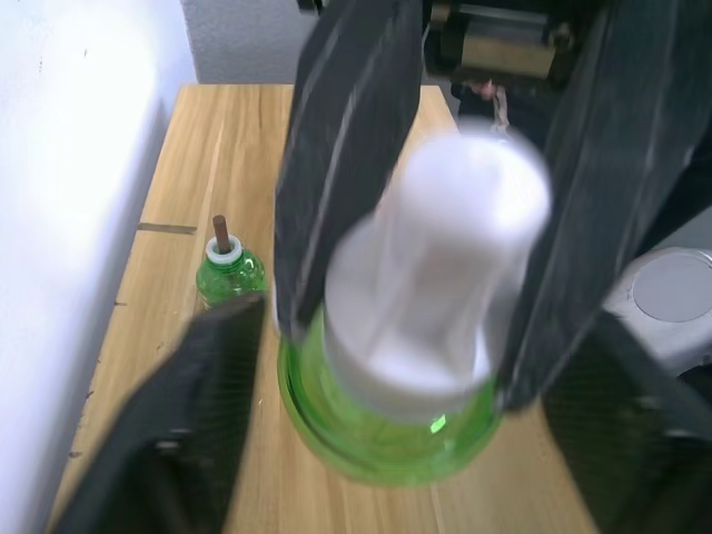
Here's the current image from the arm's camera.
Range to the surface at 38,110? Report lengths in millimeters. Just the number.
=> 256
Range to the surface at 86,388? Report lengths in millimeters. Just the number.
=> 299
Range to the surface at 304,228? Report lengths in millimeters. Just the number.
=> 65
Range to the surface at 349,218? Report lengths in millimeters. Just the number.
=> 70
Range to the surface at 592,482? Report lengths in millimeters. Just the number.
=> 69
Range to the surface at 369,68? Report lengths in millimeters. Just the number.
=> 68
